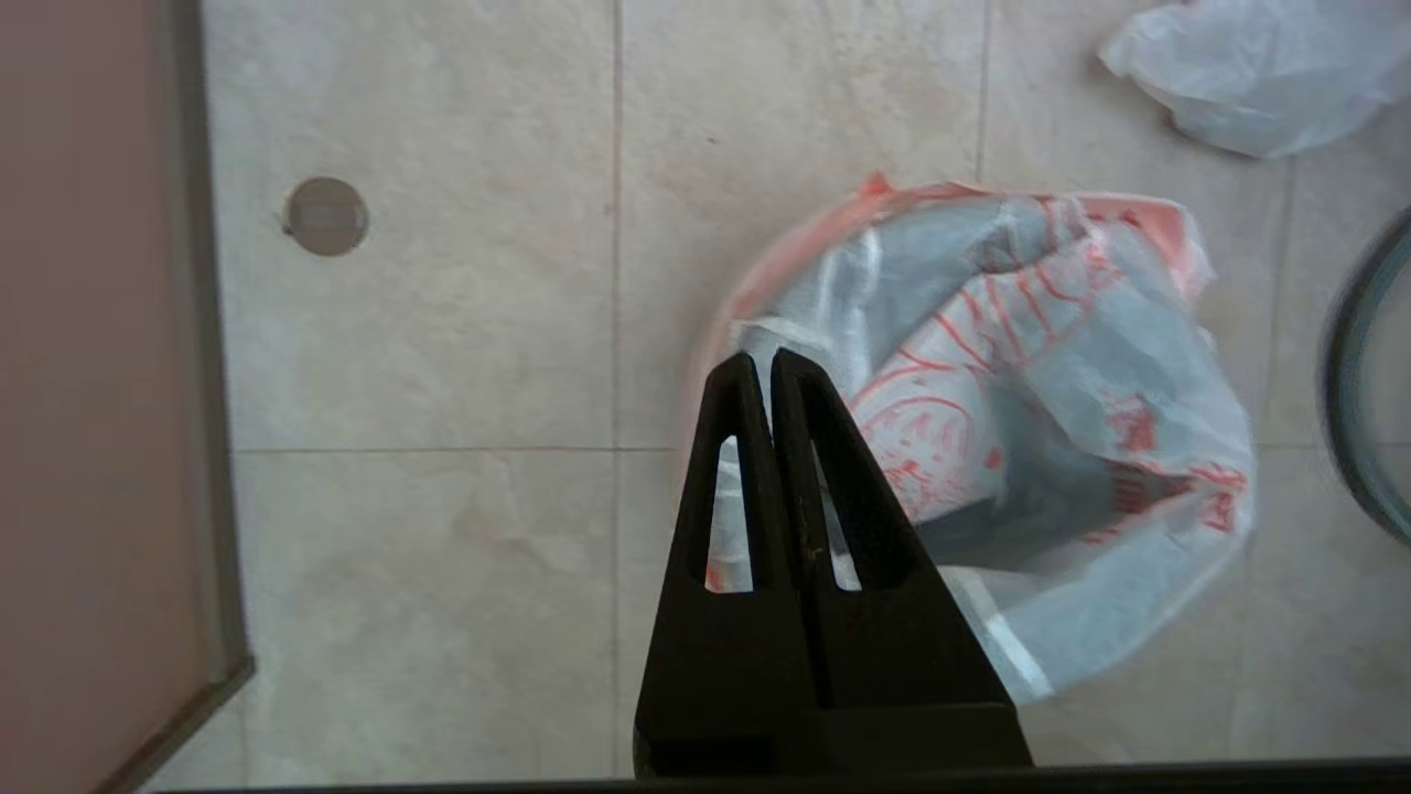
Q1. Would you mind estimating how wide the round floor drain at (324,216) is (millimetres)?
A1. Somewhere near 63 millimetres.

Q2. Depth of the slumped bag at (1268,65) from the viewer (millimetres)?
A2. Looks like 552 millimetres.

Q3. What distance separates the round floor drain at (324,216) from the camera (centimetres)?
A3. The camera is 55.9 centimetres from the round floor drain at (324,216).

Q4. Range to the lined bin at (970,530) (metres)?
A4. About 0.434 metres.

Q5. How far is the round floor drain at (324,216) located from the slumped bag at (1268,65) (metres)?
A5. Best guess: 0.741 metres.

